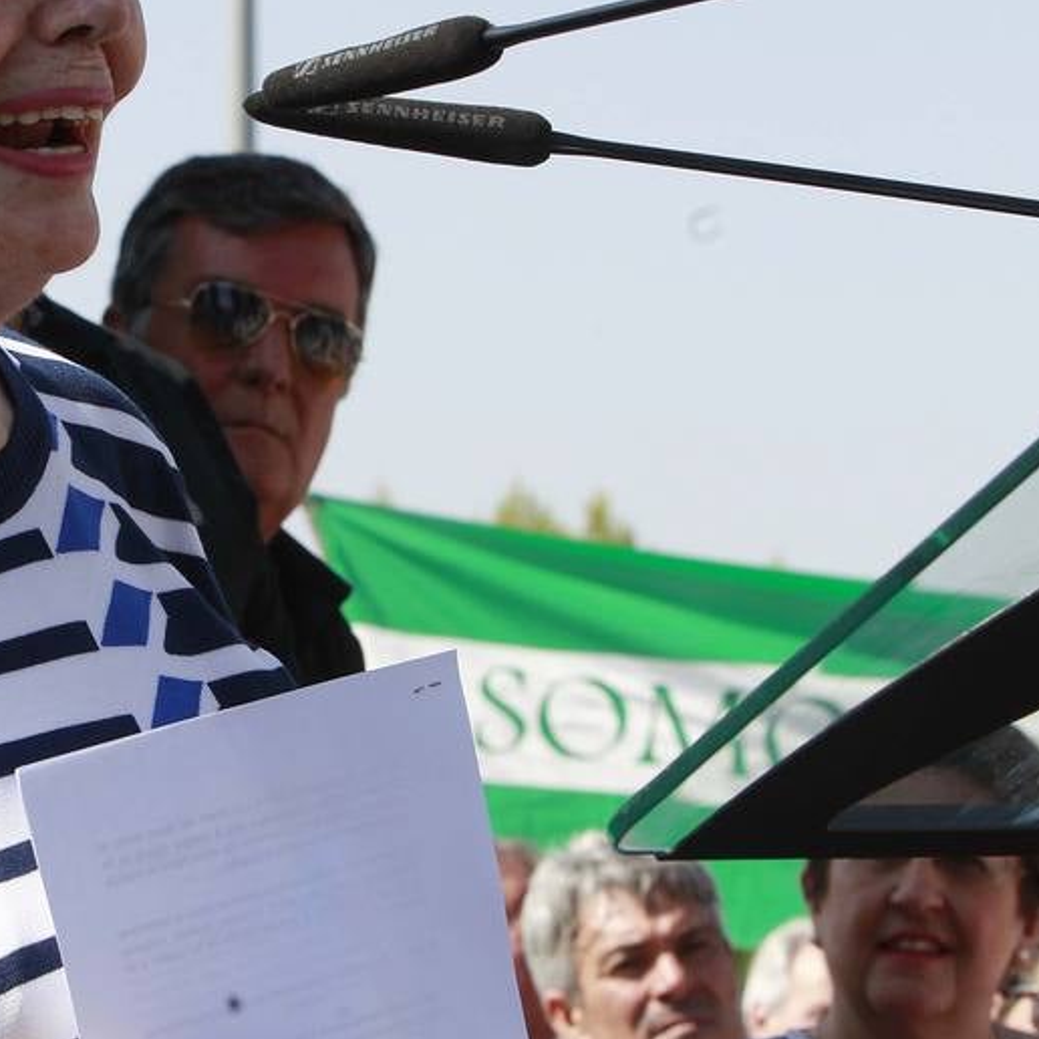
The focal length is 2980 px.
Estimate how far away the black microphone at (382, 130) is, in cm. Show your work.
Edge pixels: (247, 102), (555, 143)
True size across the line of sight ≈ 18.4 cm
Apparent size = √((555 - 247)² + (143 - 102)²) = 311 px
Depth = focal length · true size / apparent size = 2980 · 18.4 / 311 = 176.3 cm
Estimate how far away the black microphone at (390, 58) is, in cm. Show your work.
Edge pixels: (246, 107), (495, 37)
True size across the line of sight ≈ 15.2 cm
Apparent size = √((495 - 246)² + (107 - 37)²) = 259 px
Depth = focal length · true size / apparent size = 2980 · 15.2 / 259 = 174.9 cm
